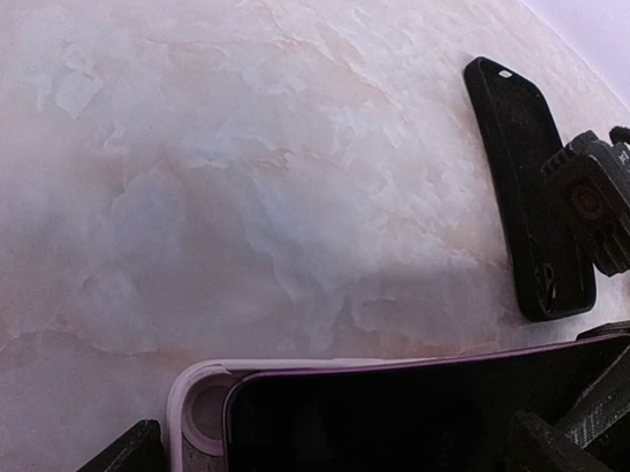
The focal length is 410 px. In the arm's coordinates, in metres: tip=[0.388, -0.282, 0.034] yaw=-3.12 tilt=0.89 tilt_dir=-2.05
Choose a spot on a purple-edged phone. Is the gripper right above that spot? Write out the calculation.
Purple-edged phone: pixel (395, 441)
Going straight down, the gripper lands at: (328, 442)
Gap right in the picture ~ 0.018 m
Gap up in the picture ~ -0.001 m
Picture right, in the arm's axes = (cos(yaw), sin(yaw)) = (cos(-3.12), sin(-3.12)) = (-1.000, -0.022)
Picture up, in the arm's axes = (-sin(yaw), cos(yaw)) = (0.022, -1.000)
Move = gap right * picture right + gap up * picture up = 0.018 * (-1.000, -0.022) + (-0.001) * (0.022, -1.000) = (-0.018, 0.001) m
Target = tip + move = (0.388, -0.282) + (-0.018, 0.001) = (0.370, -0.281) m
Distance to move = sqrt((-0.018)**2 + 0.001**2) = 0.018 m
Lined up (within 0.02 m)? 0.018 < 0.02, so yes
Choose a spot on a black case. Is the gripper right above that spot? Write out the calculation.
Black case: pixel (552, 268)
Going straight down, the gripper lands at: (328, 442)
Gap right in the picture ~ 0.146 m
Gap up in the picture ~ 0.063 m
Picture right, in the arm's axes = (cos(yaw), sin(yaw)) = (cos(-3.12), sin(-3.12)) = (-1.000, -0.022)
Picture up, in the arm's axes = (-sin(yaw), cos(yaw)) = (0.022, -1.000)
Move = gap right * picture right + gap up * picture up = 0.146 * (-1.000, -0.022) + 0.063 * (0.022, -1.000) = (-0.145, -0.066) m
Target = tip + move = (0.388, -0.282) + (-0.145, -0.066) = (0.243, -0.348) m
Distance to move = sqrt((-0.145)**2 + (-0.066)**2) = 0.159 m
Lined up (within 0.02 m)? 0.159 >= 0.02, so no
